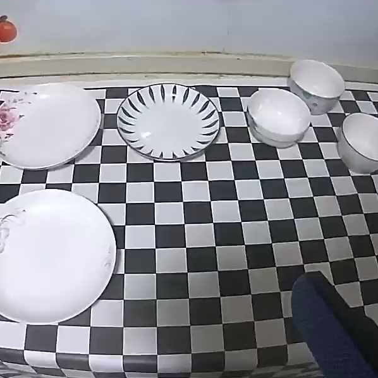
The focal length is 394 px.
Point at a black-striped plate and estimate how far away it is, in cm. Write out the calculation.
Position in the image: (170, 123)
Edge pixels: (116, 123), (221, 123)
Size in the image = 221 - 116 = 105 px
Real size ≈ 18.4 cm
Depth = focal length × real size / size in the image = 394 × 18.4 / 105 = 69.0 cm
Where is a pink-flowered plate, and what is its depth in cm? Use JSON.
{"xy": [45, 125], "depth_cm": 69.9}
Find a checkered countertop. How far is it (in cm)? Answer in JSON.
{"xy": [224, 237], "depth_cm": 55.5}
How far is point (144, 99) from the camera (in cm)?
73.2
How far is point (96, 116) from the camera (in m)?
0.69
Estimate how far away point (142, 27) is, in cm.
70.9
